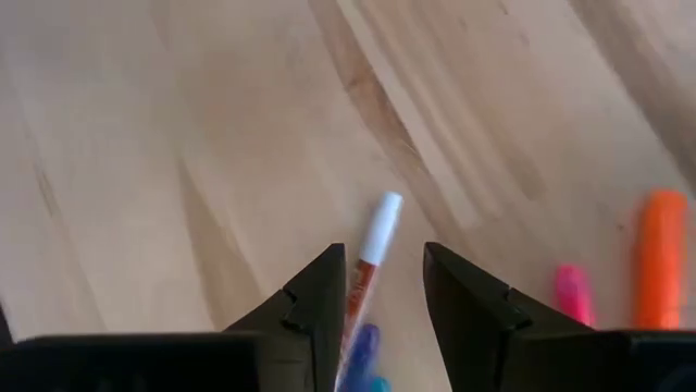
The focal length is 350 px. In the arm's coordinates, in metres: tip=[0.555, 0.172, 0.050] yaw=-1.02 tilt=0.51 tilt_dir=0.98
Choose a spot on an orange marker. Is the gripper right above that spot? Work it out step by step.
Orange marker: pixel (660, 245)
Where the gripper would land: (402, 248)
Gap right in the image: about 0.100 m
Gap up in the image: about 0.002 m
Image right, in the arm's axes = (cos(yaw), sin(yaw)) = (cos(-1.02), sin(-1.02)) = (0.523, -0.852)
Image up, in the arm's axes = (-sin(yaw), cos(yaw)) = (0.852, 0.523)
Move = gap right * image right + gap up * image up = 0.100 * (0.523, -0.852) + 0.002 * (0.852, 0.523) = (0.054, -0.084) m
Target = tip + move = (0.555, 0.172) + (0.054, -0.084) = (0.609, 0.088) m
Length of the move = sqrt(0.054^2 + (-0.084)^2) = 0.100 m
Lined up (within 0.02 m)? 0.100 >= 0.02, so no
